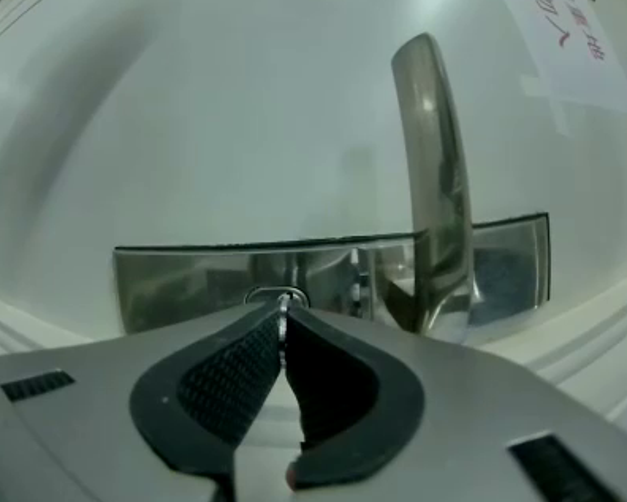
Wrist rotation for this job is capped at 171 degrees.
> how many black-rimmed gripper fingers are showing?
There are two.
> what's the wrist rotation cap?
171 degrees
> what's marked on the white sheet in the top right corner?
red Chinese characters
> Distance from camera to the spot at (233,100) minus distance to the spot at (421,146): what is it in mm? Number only.
58
> Looking at this photo, what's the depth of the spot at (437,11) in mm? Number only.
129
> How far off is the handle at (431,168) from the spot at (258,289) in mm? Number only.
117
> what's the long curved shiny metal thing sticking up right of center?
It's a metal door handle.
> distance from camera to the handle at (431,168) in mm? Number only.
83
